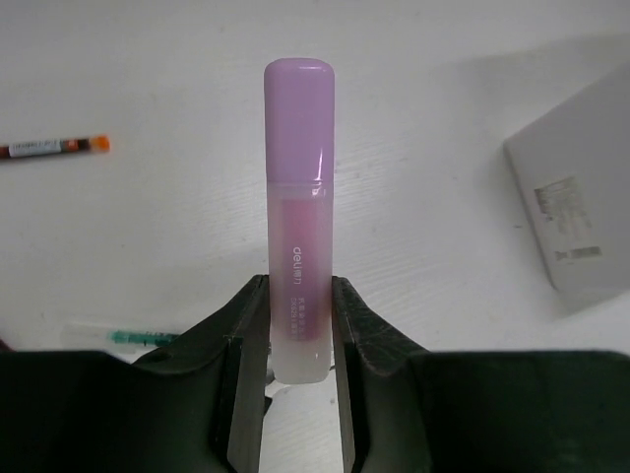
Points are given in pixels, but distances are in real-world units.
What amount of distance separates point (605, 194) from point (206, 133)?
28.5 centimetres

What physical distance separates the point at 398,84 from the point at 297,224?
0.244m

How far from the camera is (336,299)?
4.66 inches

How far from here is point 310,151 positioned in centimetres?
12.7

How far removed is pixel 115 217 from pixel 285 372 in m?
0.182

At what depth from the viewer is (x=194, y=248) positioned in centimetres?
27.0

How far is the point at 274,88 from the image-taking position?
0.123m

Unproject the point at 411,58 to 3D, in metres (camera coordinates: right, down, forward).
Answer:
(0.082, -0.159, 0.333)

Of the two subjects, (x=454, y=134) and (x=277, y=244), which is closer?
(x=277, y=244)

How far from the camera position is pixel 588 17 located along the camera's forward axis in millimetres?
385

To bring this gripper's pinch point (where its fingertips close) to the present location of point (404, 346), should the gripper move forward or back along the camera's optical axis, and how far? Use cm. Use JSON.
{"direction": "back", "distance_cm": 7.0}

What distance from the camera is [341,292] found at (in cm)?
12.2

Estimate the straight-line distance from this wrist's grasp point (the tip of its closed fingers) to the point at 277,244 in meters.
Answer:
0.022

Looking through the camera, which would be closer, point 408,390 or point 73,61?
point 408,390

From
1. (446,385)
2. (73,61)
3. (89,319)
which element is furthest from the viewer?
(73,61)

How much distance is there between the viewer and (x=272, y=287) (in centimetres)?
14.1

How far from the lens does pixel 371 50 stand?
326 mm

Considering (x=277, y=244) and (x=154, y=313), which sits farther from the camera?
(x=154, y=313)

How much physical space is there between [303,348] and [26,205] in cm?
22.5

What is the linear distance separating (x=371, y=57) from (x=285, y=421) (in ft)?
0.965

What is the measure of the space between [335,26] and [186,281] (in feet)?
0.789

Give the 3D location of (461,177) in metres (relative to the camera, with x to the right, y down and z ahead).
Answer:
(0.121, -0.054, 0.325)

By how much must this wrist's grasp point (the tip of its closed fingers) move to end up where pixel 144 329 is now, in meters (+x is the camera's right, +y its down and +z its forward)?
(-0.110, 0.042, 0.105)

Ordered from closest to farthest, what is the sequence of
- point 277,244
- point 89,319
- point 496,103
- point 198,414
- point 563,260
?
point 198,414
point 277,244
point 89,319
point 563,260
point 496,103

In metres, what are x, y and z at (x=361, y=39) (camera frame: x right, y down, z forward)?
(0.037, -0.172, 0.325)

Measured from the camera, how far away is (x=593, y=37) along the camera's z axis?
0.382 meters

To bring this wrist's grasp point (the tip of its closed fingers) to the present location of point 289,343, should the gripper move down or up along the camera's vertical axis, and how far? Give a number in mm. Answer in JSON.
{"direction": "down", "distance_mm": 22}
